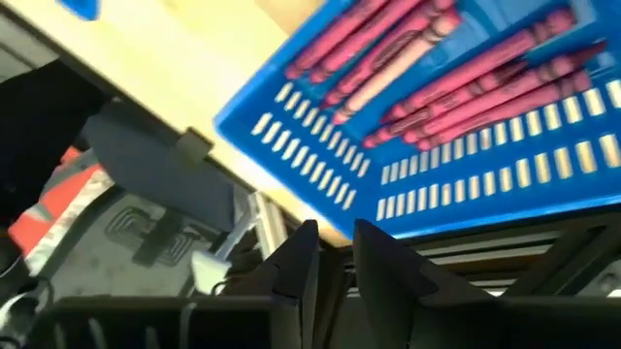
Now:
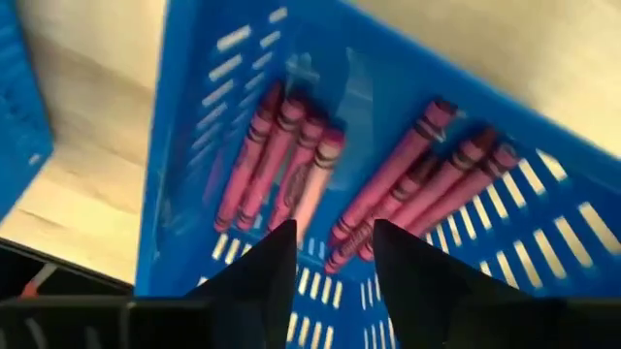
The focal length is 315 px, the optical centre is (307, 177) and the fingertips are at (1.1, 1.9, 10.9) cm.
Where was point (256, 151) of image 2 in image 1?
[378, 4]
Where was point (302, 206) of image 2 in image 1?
[382, 75]
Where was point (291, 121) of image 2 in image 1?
out of view
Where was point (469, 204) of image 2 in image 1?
[524, 114]
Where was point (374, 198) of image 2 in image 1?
[453, 86]
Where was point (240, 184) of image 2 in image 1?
[340, 35]
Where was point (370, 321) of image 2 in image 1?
[387, 193]
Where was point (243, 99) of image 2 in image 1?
out of view
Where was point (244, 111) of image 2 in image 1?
out of view
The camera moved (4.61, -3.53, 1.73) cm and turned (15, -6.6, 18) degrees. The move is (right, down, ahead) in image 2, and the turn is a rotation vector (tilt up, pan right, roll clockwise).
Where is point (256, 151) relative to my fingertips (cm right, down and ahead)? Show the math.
Same point in image 1: (378, 4)
Lens distortion: small
Without the rotation = (378, 4) rotated by (-15, 6.6, -18) degrees = (366, 79)
Disparity in x = 366 − 256 = 110 px
Pixels from centre = 366 − 307 = 59 px
Depth = (focal length × move right − pixels from centre × move ahead) ÷ disparity = (315 × 4.61 − 59 × 1.73) ÷ 110 = (1452.15 − 102.07) ÷ 110 = 1350.08 ÷ 110 = 12.3 cm
Right of the camera = (x − centre x) × depth ÷ focal length = (256 − 307) × 12.3 ÷ 315 = -2.0 cm
Down from the camera = (y − centre y) × depth ÷ focal length = (151 − 177) × 12.3 ÷ 315 = -1.0 cm
From the fingertips = (right, down, depth) − fingertips = (-2.0, -1.0, 12.3) − (1.1, 1.9, 10.9) = (-3.1, -2.9, 1.4) cm
Would closing now pinch that exact spot? no
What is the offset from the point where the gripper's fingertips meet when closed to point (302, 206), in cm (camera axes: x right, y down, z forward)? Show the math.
Same point in image 1: (382, 75)
Lens distortion: small
Without the rotation = (382, 75) rotated by (-15, 6.6, -18) degrees = (394, 135)
Disparity in x = 394 − 302 = 92 px
Pixels from centre = 394 − 307 = 87 px
Depth = (focal length × move right − pixels from centre × move ahead) ÷ disparity = (315 × 4.61 − 87 × 1.73) ÷ 92 = (1452.15 − 150.51) ÷ 92 = 1301.64 ÷ 92 = 14.1 cm
Right of the camera = (x − centre x) × depth ÷ focal length = (302 − 307) × 14.1 ÷ 315 = -0.2 cm
Down from the camera = (y − centre y) × depth ÷ focal length = (206 − 177) × 14.1 ÷ 315 = 1.3 cm
From the fingertips = (right, down, depth) − fingertips = (-0.2, 1.3, 14.1) − (1.1, 1.9, 10.9) = (-1.3, -0.6, 3.2) cm
Would closing now pinch that exact spot? no
